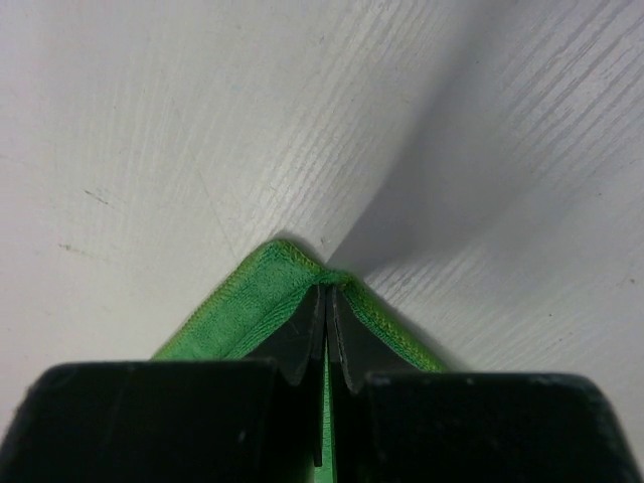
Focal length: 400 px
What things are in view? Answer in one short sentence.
A green cloth, a pale scuffed surface and two black gripper fingers are in view.
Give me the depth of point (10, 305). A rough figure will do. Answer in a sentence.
Judging by eye, point (10, 305) is 23 cm from the camera.
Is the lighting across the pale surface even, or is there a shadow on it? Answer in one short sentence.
The lighting is uneven, with a soft dark shadow falling across part of the surface.
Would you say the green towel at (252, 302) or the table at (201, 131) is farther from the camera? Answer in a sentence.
Of the two, the green towel at (252, 302) and the table at (201, 131), the farther is the green towel.
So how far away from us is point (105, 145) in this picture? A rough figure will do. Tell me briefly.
The camera sees point (105, 145) at a depth of 15 cm.
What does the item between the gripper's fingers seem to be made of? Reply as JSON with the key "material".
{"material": "fabric"}
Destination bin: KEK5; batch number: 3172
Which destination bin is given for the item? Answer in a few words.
Bin KEK5
